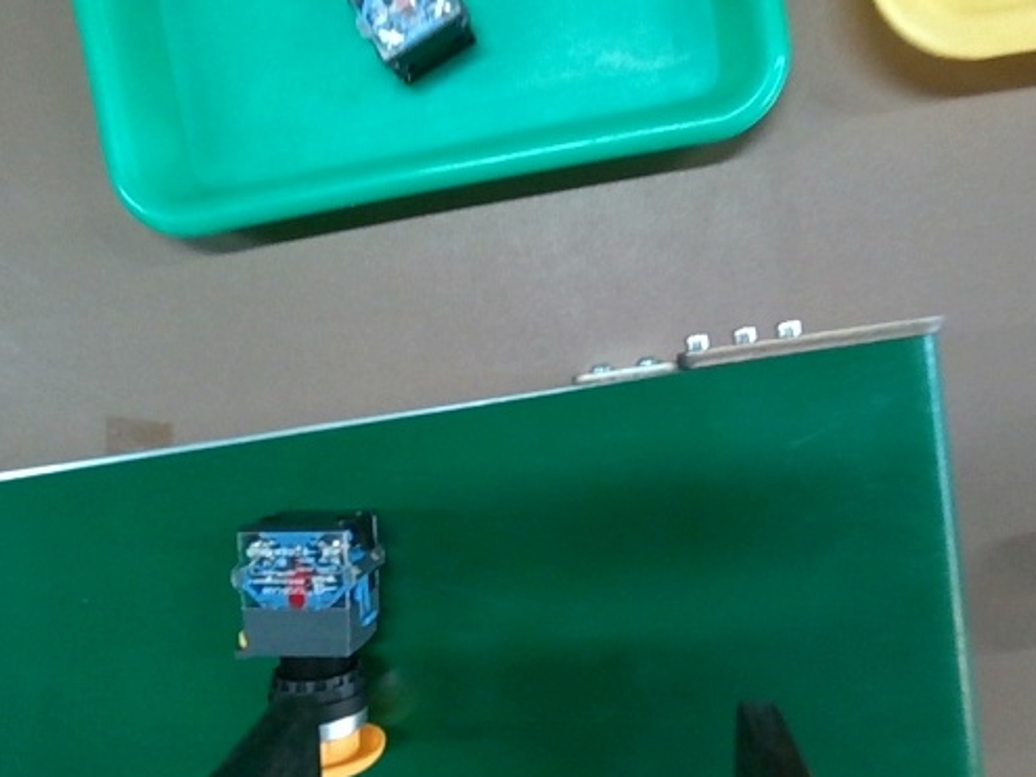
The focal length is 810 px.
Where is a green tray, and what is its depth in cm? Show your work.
Location: (250, 107)
Edges: (91, 82), (783, 82)
Size in pixels = 783 - 91 = 692 px
True size ≈ 25.3 cm
Depth = focal length · true size / size in pixels = 810 · 25.3 / 692 = 29.6 cm
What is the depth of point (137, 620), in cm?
26.6
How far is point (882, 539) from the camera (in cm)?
24.9
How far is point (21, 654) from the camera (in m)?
0.27
